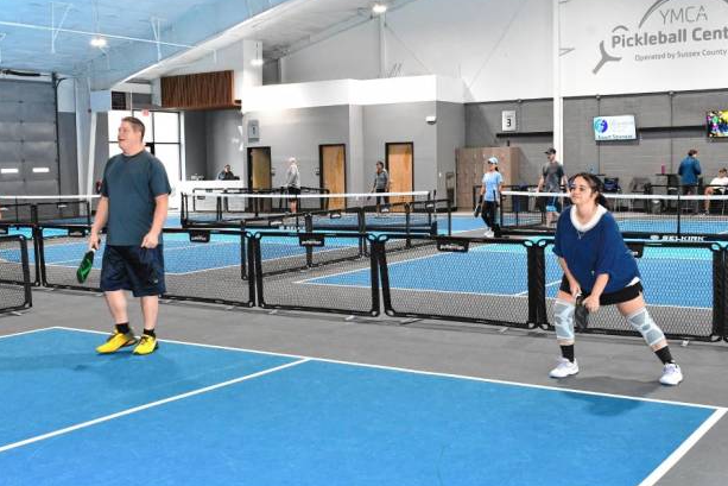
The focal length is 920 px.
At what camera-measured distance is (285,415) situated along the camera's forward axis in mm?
6288

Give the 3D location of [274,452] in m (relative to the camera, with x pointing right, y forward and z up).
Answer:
(-0.53, 5.47, -1.24)

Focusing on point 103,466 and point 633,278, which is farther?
point 633,278

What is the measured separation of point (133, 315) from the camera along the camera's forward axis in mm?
10912

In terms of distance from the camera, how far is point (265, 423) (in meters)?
6.09

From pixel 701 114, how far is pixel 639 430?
26538 mm

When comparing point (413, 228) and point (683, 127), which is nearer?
point (413, 228)

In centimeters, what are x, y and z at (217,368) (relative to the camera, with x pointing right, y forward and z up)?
(-125, 785, -107)

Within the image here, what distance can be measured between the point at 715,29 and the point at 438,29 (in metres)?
9.97

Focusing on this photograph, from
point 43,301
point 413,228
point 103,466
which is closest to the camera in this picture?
point 103,466

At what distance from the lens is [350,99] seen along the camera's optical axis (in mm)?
34295

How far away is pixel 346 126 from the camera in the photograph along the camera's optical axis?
1354 inches

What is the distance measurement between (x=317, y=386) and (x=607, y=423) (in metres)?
2.25

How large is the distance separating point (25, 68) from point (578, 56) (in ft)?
66.6

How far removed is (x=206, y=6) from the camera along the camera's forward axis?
30933mm

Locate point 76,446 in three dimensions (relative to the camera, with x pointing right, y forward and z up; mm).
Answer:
(-1770, 5669, -1251)

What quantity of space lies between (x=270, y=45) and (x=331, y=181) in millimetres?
6772

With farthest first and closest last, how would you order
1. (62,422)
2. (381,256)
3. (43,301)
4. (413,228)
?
(413,228) > (43,301) > (381,256) > (62,422)

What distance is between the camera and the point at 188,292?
40.5 feet

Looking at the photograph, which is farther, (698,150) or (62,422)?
(698,150)

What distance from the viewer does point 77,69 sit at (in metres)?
35.7

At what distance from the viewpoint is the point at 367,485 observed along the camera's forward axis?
4.86m

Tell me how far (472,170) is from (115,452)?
29427mm
